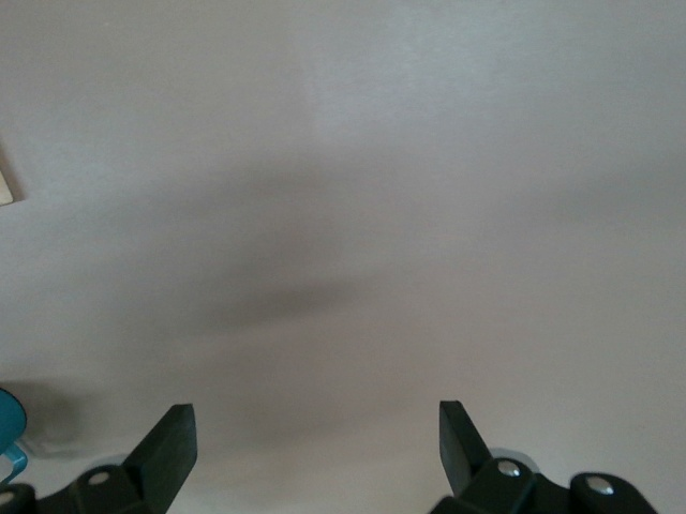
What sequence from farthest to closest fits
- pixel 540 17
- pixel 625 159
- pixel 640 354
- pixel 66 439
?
pixel 66 439, pixel 640 354, pixel 625 159, pixel 540 17

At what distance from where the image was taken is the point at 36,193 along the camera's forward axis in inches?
14.16

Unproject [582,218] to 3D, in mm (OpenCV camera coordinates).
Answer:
(212, -36, 368)

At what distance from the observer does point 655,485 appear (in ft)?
1.529

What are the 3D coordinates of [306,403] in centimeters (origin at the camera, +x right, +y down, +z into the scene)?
(-4.1, 15.0, 43.0)

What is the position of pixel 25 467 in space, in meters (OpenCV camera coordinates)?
(-0.342, 0.223, 0.440)

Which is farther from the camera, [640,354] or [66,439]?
[66,439]

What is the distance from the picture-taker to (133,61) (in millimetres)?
327

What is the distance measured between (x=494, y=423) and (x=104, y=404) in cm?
41.2

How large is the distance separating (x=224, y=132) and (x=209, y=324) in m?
0.182

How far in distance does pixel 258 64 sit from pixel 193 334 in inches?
10.00

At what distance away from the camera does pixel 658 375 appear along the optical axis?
0.420 m

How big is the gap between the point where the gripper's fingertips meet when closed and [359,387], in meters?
0.271

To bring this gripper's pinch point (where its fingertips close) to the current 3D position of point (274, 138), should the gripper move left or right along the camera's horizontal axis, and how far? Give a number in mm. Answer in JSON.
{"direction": "left", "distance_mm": 48}

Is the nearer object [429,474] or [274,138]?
[274,138]

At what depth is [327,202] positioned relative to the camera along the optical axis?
1.192ft

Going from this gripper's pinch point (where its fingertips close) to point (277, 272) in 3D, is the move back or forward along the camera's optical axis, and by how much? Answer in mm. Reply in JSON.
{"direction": "forward", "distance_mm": 220}

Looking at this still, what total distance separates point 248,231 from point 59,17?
0.711 feet

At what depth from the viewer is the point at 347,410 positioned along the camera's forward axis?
1.421ft

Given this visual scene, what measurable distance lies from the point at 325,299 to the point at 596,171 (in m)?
0.264

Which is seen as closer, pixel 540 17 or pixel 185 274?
pixel 540 17

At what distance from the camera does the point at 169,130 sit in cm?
34.4

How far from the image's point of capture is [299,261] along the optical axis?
1.249ft

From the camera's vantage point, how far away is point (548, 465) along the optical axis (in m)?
0.457

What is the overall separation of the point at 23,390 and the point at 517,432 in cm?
51.9

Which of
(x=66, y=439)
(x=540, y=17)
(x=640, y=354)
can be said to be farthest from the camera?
(x=66, y=439)

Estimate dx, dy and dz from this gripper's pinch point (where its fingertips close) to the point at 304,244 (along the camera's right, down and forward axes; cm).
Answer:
(-2.6, -7.2, 21.1)
